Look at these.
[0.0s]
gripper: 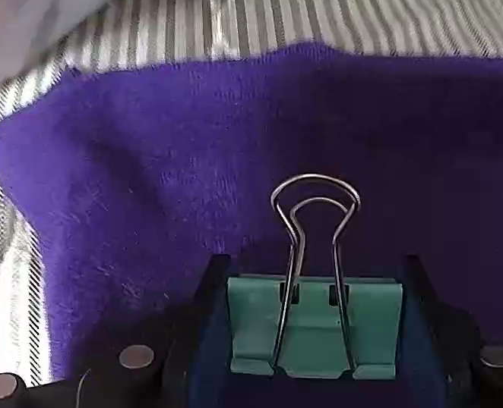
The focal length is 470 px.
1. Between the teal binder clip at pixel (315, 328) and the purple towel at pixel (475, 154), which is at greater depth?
The purple towel
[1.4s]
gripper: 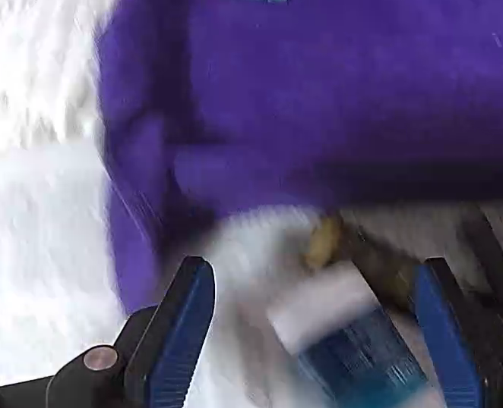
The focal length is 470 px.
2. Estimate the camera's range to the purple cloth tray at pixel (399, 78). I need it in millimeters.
214 millimetres
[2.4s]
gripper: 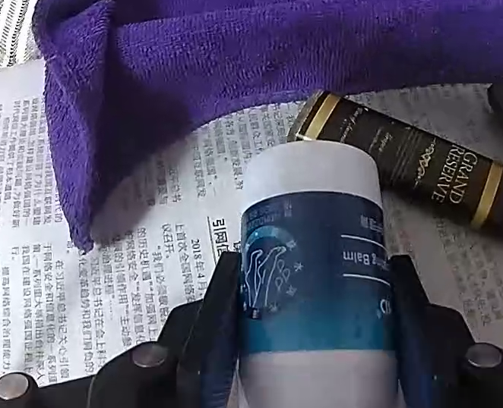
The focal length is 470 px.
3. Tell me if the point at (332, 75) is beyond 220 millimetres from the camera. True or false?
False
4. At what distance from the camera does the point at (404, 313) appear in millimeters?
93 millimetres
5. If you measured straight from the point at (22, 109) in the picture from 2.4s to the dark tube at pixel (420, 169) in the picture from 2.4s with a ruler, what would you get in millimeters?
142 millimetres
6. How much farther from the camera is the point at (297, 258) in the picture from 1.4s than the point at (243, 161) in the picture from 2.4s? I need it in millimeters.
37 millimetres
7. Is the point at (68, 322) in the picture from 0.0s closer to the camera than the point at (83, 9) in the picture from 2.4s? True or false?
True
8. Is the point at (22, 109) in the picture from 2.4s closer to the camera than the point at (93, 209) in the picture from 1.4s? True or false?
True
